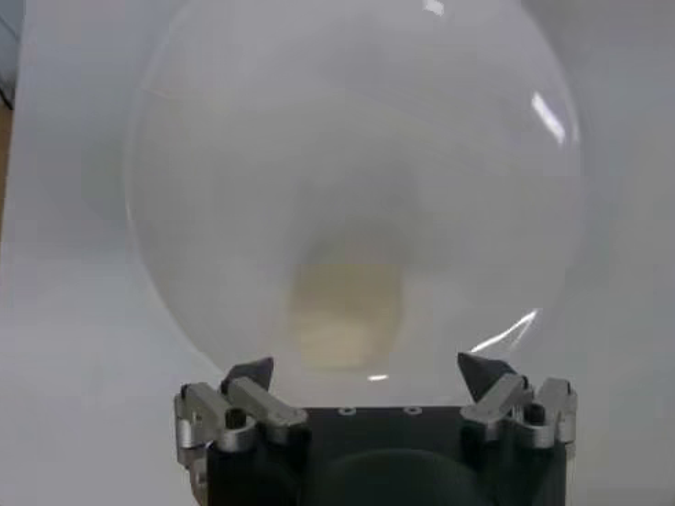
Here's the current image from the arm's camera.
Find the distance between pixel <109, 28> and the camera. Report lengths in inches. 11.1in
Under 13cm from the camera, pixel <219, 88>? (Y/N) N
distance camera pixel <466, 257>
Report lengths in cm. 34.3cm
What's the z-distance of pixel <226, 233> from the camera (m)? 0.304m
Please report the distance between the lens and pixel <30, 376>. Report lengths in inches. 11.6in
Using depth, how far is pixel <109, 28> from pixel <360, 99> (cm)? 16.2cm
